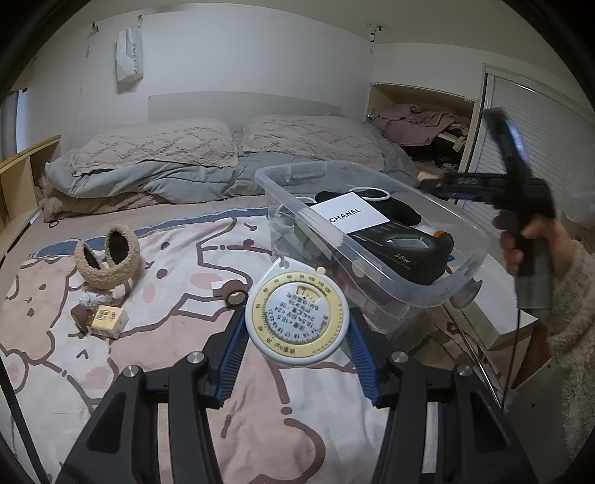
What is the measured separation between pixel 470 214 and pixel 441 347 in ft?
3.104

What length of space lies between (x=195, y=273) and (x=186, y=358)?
378 mm

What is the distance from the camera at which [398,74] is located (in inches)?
38.88

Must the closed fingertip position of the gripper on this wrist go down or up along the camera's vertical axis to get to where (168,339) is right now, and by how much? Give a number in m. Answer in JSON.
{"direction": "down", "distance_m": 0.094}

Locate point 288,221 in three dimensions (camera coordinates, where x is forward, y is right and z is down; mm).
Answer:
(378, -11, -57)

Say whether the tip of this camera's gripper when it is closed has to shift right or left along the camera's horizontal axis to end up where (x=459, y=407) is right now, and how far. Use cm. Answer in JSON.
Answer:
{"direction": "right", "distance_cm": 5.2}

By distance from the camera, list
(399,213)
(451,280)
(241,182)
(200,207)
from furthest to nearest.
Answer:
(241,182), (200,207), (399,213), (451,280)

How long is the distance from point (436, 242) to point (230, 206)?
64.4 centimetres

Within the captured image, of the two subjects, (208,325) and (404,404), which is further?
(208,325)

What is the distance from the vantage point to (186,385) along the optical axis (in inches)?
2.43

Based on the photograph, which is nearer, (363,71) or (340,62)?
(340,62)

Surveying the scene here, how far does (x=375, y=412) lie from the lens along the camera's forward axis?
0.239 meters

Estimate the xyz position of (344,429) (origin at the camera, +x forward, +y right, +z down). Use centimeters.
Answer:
(22.0, 6.1, 21.6)

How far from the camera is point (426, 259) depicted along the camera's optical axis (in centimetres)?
20.6

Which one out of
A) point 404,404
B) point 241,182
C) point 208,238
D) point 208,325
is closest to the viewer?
point 404,404

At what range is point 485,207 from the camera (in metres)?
0.815

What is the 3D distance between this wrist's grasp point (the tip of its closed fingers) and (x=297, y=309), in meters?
0.026

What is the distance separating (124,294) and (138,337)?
117mm

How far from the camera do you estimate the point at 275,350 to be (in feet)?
0.320

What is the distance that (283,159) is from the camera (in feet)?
2.760

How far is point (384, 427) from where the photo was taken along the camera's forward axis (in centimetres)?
22.0

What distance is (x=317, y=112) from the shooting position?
3.961 feet

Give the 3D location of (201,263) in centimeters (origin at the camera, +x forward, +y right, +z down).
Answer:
(44.7, -19.4, 1.5)

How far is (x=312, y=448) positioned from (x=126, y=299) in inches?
15.48

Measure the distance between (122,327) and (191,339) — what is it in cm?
13.0

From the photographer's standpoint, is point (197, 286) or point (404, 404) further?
point (197, 286)

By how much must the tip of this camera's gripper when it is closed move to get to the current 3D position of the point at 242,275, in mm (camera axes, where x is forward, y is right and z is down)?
(313, -105, 4)
